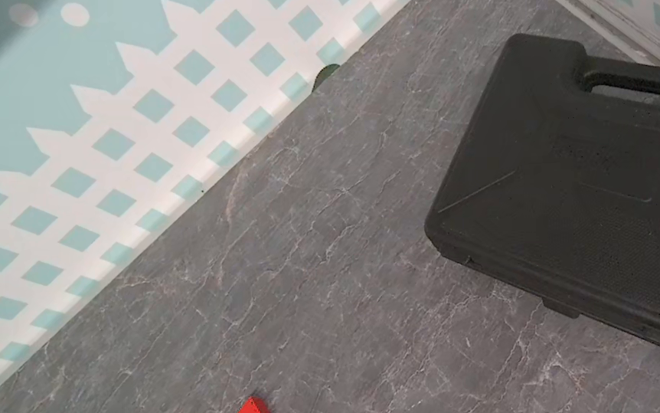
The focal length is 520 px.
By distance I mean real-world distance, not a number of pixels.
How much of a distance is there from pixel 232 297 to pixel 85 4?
0.295m

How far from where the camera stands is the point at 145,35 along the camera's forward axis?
0.597 m

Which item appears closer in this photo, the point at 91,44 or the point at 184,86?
the point at 91,44

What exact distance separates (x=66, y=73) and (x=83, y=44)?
0.034 meters

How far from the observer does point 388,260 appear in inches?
19.42

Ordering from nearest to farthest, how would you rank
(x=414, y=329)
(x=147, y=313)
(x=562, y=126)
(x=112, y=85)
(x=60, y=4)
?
(x=562, y=126) < (x=414, y=329) < (x=60, y=4) < (x=112, y=85) < (x=147, y=313)

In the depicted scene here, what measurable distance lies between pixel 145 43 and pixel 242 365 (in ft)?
1.062

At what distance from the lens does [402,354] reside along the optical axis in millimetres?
446

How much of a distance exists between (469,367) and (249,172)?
36.4 cm

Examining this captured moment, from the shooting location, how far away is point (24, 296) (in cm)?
74.7

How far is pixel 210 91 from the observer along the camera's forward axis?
0.661 metres

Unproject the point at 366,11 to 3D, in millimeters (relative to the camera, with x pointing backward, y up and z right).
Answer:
(-662, 228, 52)

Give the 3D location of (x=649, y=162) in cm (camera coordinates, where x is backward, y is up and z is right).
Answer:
(-31.7, 3.0, 22.2)

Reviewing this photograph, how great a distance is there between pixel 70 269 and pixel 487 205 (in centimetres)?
57.0

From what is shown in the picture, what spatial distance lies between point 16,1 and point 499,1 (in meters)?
0.450

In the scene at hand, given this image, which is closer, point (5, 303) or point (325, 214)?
point (325, 214)

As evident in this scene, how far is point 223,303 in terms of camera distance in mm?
597

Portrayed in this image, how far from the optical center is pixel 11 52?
1.869ft

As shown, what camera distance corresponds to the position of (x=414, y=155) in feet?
1.722

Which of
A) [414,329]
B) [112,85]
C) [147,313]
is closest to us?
[414,329]

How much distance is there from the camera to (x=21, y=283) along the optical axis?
2.413 feet

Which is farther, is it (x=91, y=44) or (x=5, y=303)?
(x=5, y=303)

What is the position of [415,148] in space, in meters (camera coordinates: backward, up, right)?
(-0.528, 0.056, 0.091)
